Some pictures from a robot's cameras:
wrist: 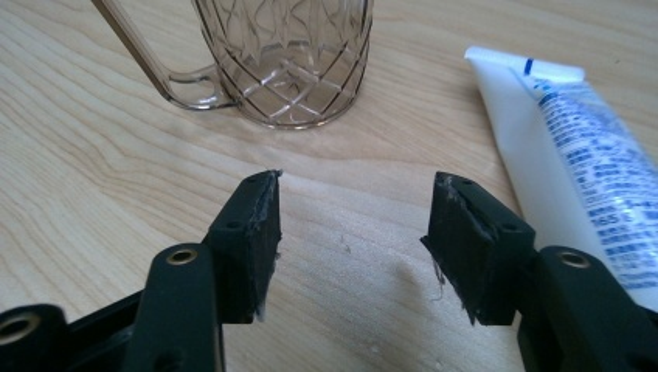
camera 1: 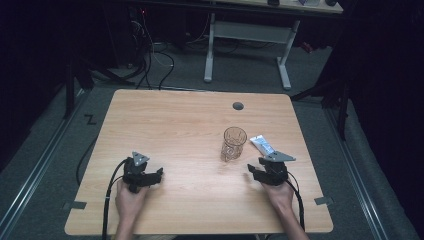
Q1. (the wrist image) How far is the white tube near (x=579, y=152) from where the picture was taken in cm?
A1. The depth is 10.7cm.

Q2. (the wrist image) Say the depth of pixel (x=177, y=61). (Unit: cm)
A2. About 18.8cm.

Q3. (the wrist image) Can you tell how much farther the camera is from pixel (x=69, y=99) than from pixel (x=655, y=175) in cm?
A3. 7.3cm farther.

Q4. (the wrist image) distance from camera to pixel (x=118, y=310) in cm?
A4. About 6.4cm from the camera.

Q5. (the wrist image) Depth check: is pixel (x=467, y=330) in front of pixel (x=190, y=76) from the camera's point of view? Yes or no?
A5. yes

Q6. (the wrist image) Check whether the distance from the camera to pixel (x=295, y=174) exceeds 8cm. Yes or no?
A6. yes

